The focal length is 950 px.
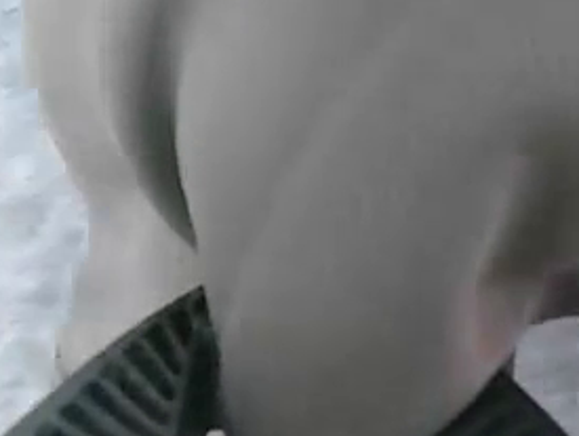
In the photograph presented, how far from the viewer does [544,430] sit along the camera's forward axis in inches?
3.95

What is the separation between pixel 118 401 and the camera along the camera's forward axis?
0.106 meters

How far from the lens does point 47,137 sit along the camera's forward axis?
0.870 feet

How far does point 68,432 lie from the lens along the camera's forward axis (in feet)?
0.330

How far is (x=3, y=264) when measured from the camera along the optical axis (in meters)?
0.270

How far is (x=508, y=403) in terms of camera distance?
4.14 inches

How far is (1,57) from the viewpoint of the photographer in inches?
10.57

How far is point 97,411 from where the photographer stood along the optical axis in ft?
0.342

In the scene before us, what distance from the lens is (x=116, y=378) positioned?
4.33 inches
